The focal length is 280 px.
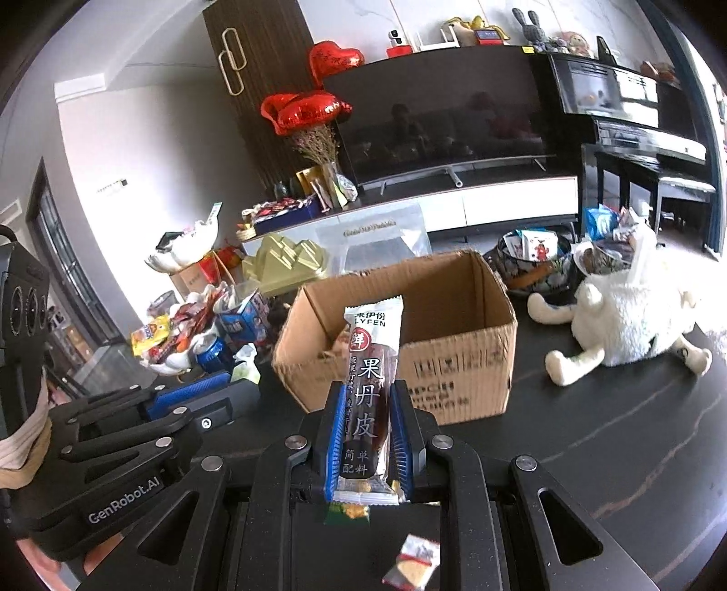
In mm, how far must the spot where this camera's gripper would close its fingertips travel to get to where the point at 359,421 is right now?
19

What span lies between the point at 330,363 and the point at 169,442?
179mm

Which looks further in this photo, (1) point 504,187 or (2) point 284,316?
(1) point 504,187

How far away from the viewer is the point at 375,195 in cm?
144.8

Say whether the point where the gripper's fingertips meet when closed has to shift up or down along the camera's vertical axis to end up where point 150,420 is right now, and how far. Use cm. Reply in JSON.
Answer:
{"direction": "down", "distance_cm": 2.3}

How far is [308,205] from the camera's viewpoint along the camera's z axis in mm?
1409

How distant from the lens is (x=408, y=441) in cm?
7.9

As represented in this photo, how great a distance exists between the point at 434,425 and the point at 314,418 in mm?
43

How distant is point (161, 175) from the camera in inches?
72.92

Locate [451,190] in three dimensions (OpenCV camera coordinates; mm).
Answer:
(405, -591, 1219)

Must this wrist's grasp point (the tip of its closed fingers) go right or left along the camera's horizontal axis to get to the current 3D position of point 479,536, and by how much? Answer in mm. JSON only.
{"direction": "right", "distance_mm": 22}

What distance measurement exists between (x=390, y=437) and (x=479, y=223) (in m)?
1.412

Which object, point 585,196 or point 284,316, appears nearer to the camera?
point 284,316

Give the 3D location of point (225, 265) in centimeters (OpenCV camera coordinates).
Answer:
(-139.5, -46.6, 246.9)

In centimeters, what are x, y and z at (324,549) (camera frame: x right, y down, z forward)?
(-4.8, 25.7, 22.2)

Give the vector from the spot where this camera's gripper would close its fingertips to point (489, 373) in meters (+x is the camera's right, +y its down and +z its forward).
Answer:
(0.115, 0.021, 0.117)

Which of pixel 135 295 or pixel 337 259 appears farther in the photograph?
pixel 135 295

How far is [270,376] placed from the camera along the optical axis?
0.478 metres

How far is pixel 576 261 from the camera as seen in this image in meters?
0.446

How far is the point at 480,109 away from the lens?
115.4cm

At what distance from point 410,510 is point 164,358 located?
511 mm

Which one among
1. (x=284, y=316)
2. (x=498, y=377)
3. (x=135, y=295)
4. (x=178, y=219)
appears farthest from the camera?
(x=178, y=219)

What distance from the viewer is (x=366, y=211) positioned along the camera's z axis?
1353mm

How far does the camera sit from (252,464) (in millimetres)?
70

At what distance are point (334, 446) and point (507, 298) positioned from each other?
213mm

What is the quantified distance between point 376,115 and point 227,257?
1.959 metres

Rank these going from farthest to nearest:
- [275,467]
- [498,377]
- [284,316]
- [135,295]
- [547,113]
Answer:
[135,295], [547,113], [284,316], [498,377], [275,467]
